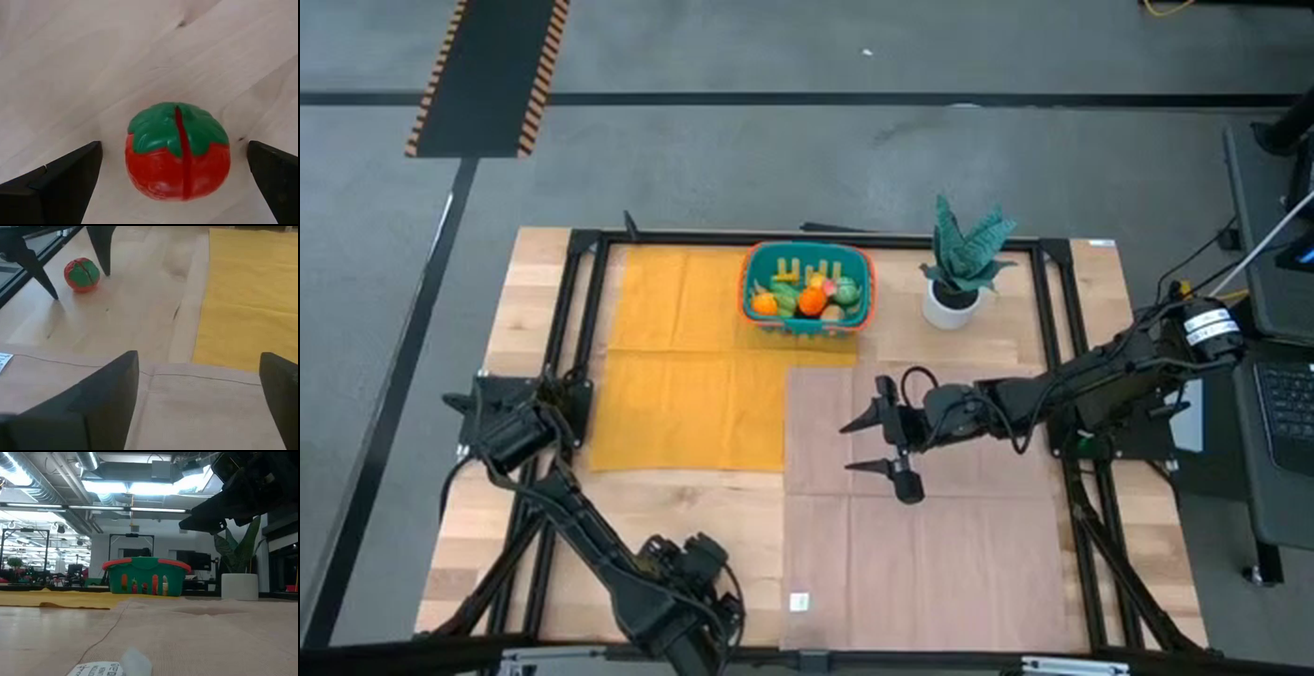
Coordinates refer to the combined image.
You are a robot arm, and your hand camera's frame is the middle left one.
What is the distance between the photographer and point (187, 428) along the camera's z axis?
0.732 feet

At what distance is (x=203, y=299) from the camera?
332 mm

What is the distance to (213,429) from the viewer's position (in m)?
0.220

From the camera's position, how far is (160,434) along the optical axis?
8.71 inches

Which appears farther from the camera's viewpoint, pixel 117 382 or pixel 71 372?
pixel 71 372

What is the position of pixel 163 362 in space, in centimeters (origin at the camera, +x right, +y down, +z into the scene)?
(1.5, 2.5, 26.6)

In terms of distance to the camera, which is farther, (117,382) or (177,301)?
(177,301)

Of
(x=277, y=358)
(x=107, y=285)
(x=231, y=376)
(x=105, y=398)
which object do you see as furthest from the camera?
(x=107, y=285)

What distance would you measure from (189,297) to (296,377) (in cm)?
26.8

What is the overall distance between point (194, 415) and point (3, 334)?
0.776 feet

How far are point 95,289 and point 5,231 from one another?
122 mm

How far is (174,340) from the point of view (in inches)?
11.28

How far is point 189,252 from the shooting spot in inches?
16.48

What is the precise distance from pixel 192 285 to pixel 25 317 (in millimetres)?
220

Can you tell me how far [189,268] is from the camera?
1.262 feet

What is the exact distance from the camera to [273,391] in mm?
91

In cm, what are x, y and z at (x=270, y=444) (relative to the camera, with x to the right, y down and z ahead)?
(10.0, 8.7, 20.4)

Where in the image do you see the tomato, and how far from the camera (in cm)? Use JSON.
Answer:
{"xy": [82, 275], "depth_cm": 33.7}
